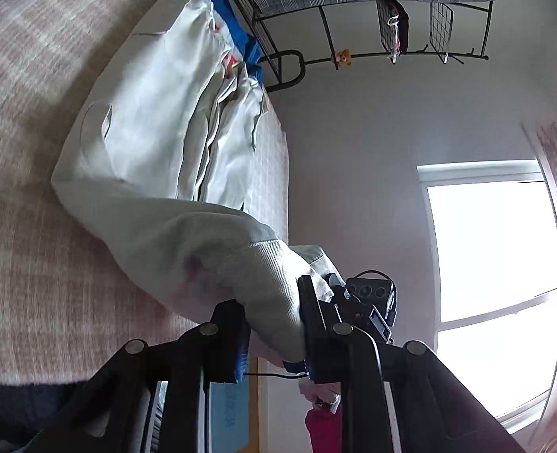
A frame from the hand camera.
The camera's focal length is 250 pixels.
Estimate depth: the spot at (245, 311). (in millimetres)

Roughly 98 mm.

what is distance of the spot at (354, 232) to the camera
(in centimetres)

The camera is 127.5 cm from the spot at (354, 232).

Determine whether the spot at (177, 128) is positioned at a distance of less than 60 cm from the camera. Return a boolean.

True

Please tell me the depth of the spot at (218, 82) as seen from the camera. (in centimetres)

Depth: 30.2 cm.

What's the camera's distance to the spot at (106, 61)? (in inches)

Looks like 6.2 in.

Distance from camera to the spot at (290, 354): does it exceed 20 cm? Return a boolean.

False

